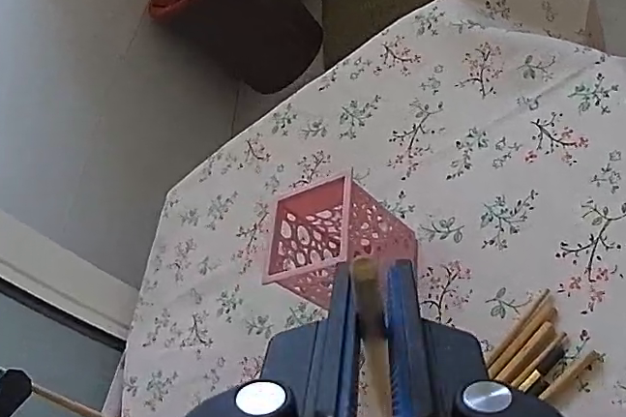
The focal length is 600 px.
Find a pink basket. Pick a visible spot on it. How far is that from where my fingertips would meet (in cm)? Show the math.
Where the fingertips would meet: pixel (378, 300), depth ≈ 12.9 cm
Pink basket: pixel (312, 232), depth ≈ 48.2 cm
Ahead = object depth - fingertip depth = 48.2 - 12.9 = 35.3 cm
Right of the fingertips ≈ -5.2 cm
Down from the fingertips ≈ 4.2 cm
Distance = sqrt(ahead^2 + right^2 + down^2) = sqrt(35.3^2 + (-5.2)^2 + 4.2^2) = 35.9 cm
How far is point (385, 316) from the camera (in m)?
0.12
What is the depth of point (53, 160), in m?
0.81
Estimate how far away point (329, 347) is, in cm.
9.2
